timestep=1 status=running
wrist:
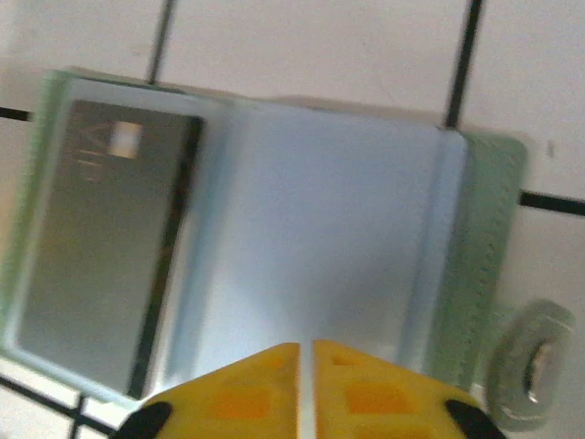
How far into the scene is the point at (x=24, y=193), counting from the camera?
13.7 centimeters
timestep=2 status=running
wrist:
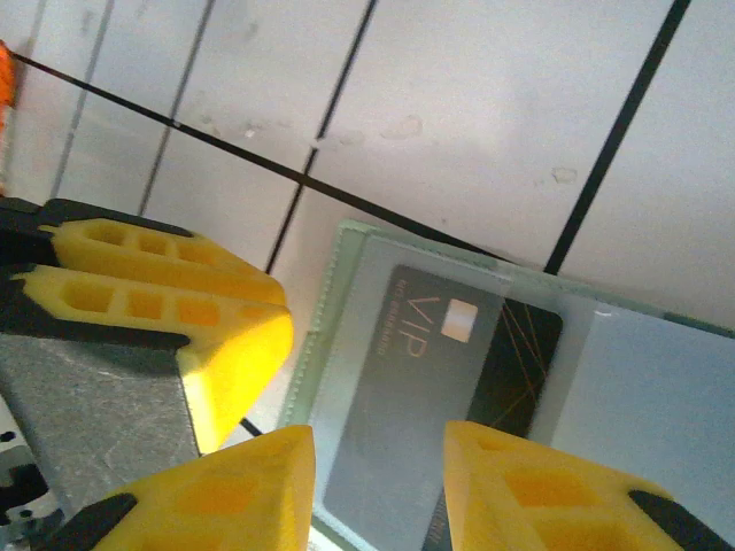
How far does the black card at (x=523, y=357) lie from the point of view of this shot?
12.0 centimeters
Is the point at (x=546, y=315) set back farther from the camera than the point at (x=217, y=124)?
no
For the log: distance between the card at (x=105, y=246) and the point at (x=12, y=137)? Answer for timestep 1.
7.4 centimeters
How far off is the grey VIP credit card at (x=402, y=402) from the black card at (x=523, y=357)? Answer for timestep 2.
3.9 centimeters
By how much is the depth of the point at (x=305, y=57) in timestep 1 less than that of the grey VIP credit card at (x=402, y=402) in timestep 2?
2.0 centimeters
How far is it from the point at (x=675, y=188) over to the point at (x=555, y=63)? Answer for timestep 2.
4.9 centimeters
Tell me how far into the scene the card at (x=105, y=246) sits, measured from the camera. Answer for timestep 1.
12.2 centimeters
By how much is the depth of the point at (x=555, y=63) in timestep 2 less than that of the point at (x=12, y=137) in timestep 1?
2.3 centimeters
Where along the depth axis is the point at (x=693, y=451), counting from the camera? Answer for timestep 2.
9.8 centimeters
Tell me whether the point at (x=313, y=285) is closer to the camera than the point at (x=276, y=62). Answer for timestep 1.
yes
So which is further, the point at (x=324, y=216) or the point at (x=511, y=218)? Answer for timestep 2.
the point at (x=324, y=216)
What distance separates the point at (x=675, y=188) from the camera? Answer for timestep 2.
11.3 centimeters
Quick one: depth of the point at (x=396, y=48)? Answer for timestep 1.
10.9 centimeters
